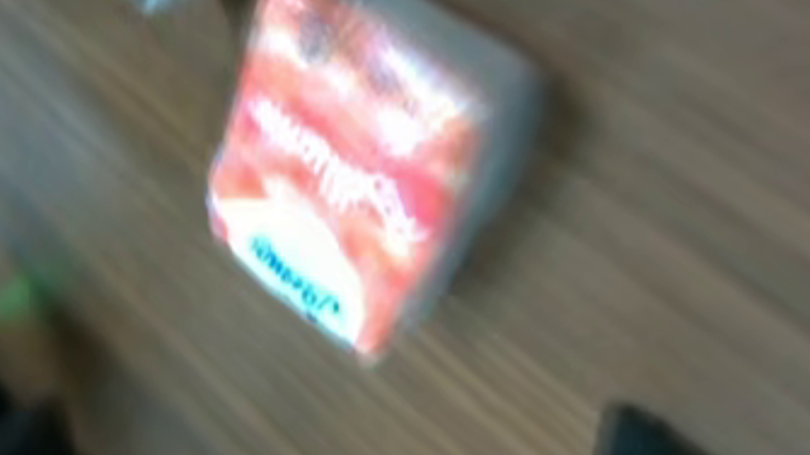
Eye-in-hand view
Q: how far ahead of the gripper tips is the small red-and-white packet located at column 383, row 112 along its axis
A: Close to 0.065 meters.
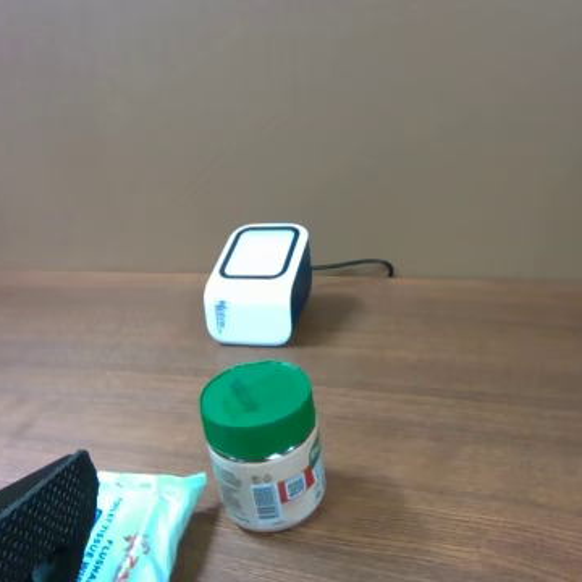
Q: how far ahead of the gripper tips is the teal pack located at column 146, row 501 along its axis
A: Close to 0.155 meters.
